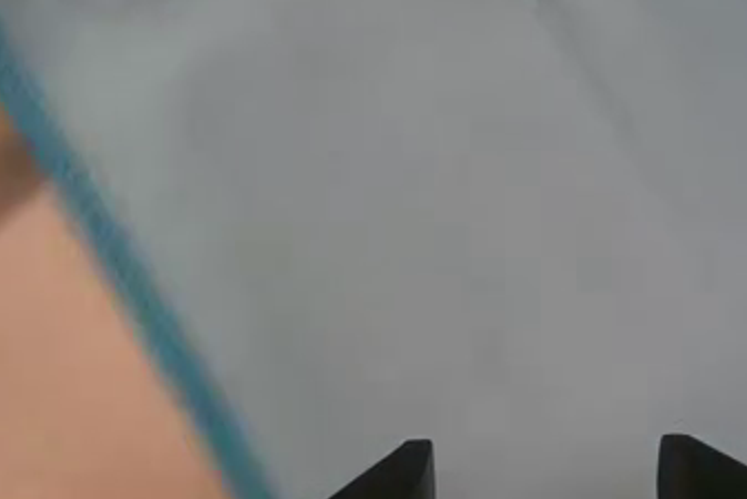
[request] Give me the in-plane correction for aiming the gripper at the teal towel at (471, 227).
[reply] 1.1 cm left and 2.9 cm up in the tool frame.
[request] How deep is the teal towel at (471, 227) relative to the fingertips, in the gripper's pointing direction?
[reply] About 4.3 cm, forward only.
